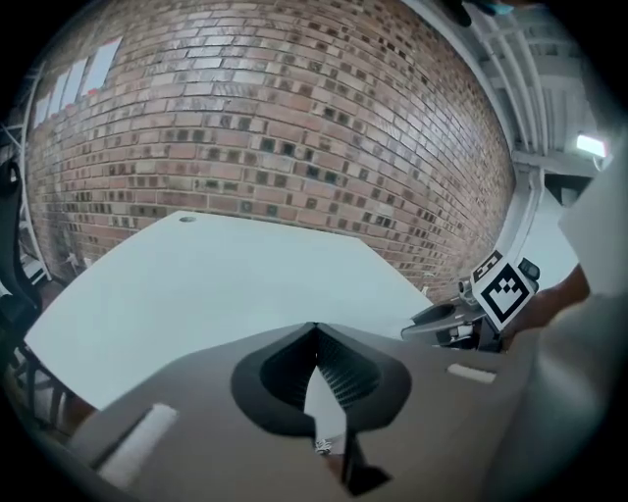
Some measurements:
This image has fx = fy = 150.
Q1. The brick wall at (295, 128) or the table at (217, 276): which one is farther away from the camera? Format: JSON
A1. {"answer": "brick wall"}

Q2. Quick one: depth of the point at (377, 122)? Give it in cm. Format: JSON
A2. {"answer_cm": 48.6}

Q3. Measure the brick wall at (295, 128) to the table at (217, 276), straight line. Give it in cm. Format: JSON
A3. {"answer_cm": 54.1}

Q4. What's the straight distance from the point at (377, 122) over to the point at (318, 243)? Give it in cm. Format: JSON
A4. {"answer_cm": 58.7}

